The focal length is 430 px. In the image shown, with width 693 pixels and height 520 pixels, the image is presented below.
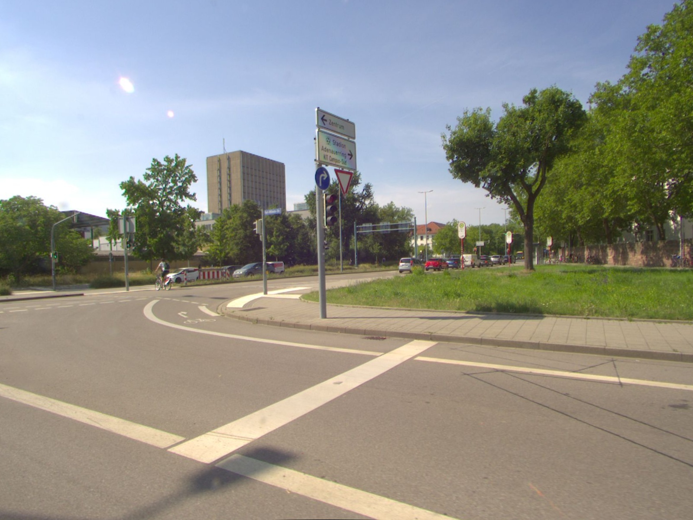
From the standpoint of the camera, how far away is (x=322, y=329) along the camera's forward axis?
10.1m

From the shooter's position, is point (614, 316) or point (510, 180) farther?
point (510, 180)

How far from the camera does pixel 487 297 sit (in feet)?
43.5

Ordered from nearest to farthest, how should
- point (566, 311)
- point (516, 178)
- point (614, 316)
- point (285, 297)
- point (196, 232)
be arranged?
point (614, 316)
point (566, 311)
point (285, 297)
point (516, 178)
point (196, 232)

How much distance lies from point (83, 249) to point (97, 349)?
134 feet

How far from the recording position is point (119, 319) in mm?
12157

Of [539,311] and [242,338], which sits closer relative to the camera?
[242,338]

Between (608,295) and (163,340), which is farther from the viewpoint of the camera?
(608,295)

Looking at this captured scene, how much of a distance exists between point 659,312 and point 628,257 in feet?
136

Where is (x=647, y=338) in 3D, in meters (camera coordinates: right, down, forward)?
(5.47, 1.38, 7.99)

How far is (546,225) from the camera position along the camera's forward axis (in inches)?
2174

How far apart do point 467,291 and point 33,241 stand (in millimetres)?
47679

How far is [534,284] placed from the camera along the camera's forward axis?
17.1 m

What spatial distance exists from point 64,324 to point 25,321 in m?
1.68

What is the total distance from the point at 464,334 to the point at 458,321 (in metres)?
1.50

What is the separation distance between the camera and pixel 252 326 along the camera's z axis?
35.8ft

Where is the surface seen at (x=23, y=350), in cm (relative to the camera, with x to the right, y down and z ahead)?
(-607, 163, 766)

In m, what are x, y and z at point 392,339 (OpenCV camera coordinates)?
(0.93, 1.59, 8.84)

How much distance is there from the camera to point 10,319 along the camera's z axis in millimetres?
12042

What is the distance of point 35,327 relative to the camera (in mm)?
10525

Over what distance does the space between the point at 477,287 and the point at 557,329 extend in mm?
7429

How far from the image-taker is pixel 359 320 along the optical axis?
10735mm

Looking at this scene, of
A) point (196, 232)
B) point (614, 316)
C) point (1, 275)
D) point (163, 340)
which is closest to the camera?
point (163, 340)
